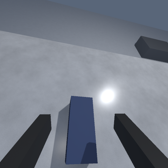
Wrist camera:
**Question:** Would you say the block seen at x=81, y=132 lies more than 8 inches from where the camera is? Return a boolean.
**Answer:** False

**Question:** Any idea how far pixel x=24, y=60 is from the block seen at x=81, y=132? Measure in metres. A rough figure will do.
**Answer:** 0.21 metres.

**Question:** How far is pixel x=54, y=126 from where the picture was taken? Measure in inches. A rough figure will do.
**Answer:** 6 inches.

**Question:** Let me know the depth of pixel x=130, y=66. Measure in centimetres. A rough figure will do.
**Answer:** 30 centimetres.

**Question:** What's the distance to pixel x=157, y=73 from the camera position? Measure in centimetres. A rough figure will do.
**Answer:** 30 centimetres.

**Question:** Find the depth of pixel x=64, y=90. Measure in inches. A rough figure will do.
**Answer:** 8 inches.

